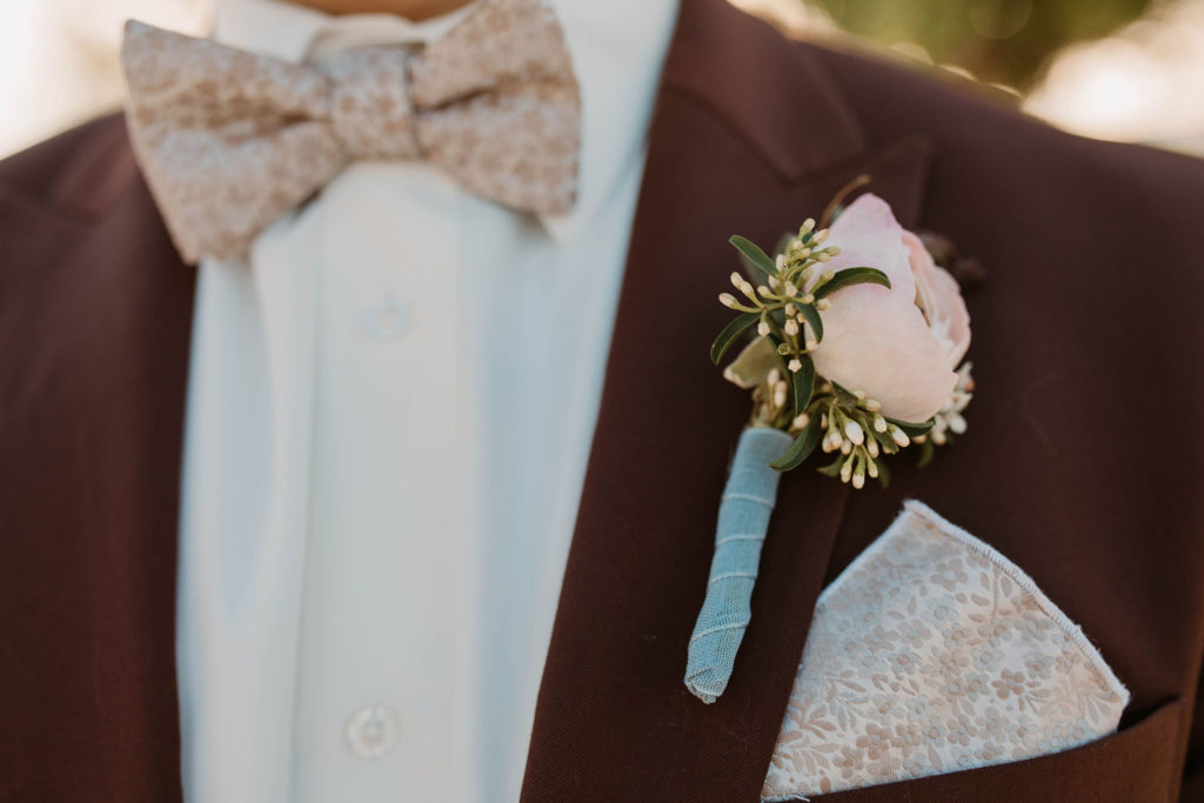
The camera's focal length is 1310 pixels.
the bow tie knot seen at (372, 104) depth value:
37.2cm.
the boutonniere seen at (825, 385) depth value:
30.7cm.
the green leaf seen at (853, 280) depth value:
28.8cm.
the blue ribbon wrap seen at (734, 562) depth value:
31.2cm.
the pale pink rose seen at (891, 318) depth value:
28.6cm.
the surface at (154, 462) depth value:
35.3cm.
